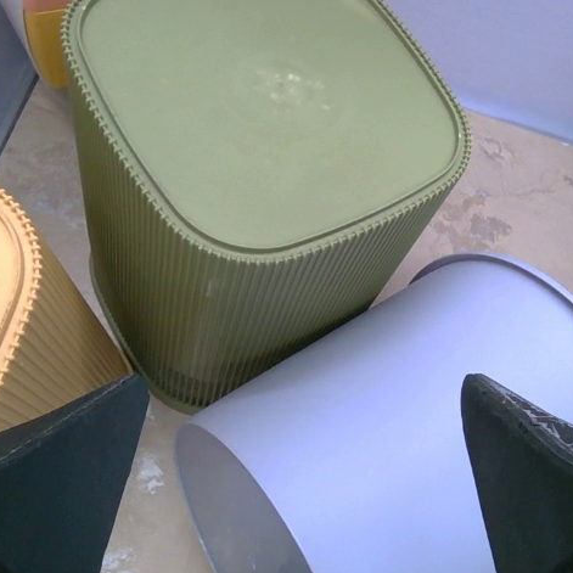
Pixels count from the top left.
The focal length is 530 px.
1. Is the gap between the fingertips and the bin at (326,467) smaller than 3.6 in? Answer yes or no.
no
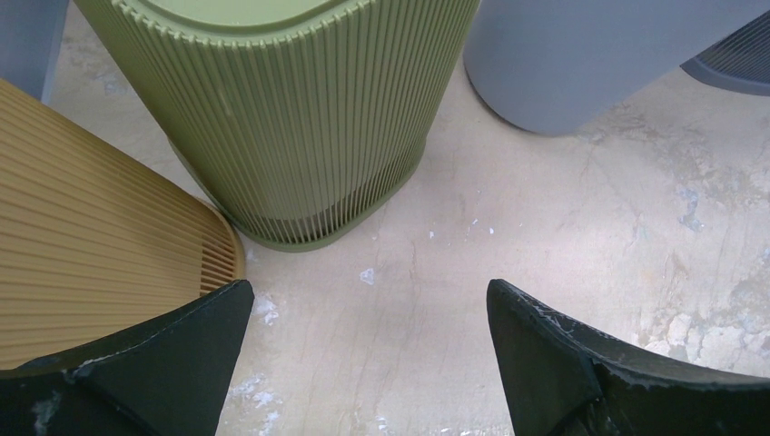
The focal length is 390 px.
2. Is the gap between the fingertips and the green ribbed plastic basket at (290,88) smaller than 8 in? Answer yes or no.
yes
